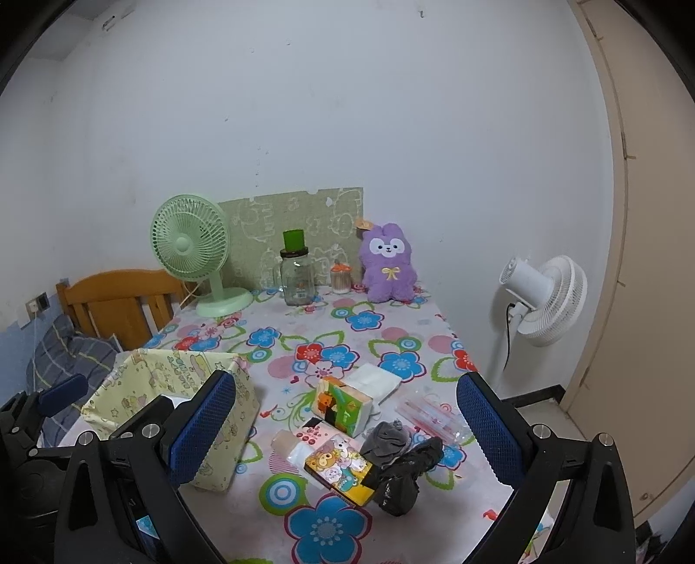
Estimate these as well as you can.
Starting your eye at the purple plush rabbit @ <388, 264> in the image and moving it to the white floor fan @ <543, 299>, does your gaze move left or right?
right
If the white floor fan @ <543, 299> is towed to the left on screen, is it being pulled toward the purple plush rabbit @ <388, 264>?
yes
